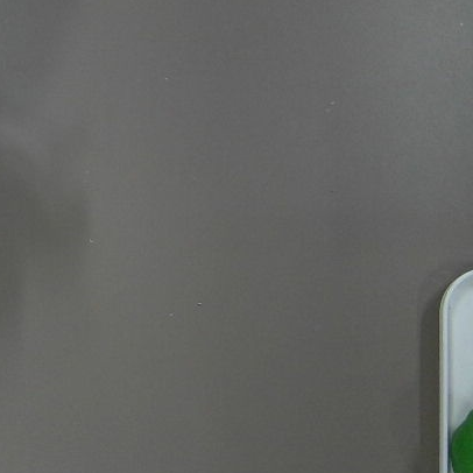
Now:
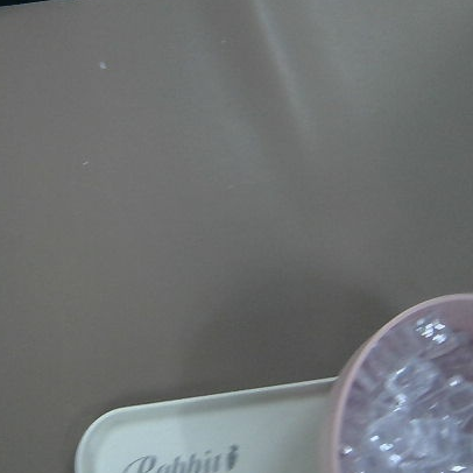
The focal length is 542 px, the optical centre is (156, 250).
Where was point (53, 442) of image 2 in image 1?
[410, 287]
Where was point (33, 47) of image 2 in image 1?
out of view
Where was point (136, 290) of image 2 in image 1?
out of view
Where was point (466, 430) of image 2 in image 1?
out of view
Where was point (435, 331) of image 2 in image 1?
out of view
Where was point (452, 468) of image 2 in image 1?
out of view
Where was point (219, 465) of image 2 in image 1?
out of view
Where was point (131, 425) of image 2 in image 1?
out of view
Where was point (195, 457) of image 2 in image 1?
out of view
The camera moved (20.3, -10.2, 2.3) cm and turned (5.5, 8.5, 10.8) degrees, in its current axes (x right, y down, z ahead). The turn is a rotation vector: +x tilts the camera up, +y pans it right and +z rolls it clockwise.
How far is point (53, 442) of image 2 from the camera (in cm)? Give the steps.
Same point in image 1: (410, 287)
Lens distortion: small
With the camera's turn undone = (410, 287) rotated by (-5.5, -8.5, -10.8) degrees = (326, 297)
Shift in x = 326 - 53 = 273 px
Pixels from centre = 326 - 156 = 170 px
Depth = (focal length * move right - pixels from centre * move ahead) / shift = (542 * 20.3 - 170 * 2.3) / 273 = (11002.6 - 391) / 273 = 10611.6 / 273 = 38.9 cm
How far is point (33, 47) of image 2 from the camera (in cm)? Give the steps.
Same point in image 1: out of view, so can't triangulate
Estimated depth ≈ 47.9 cm
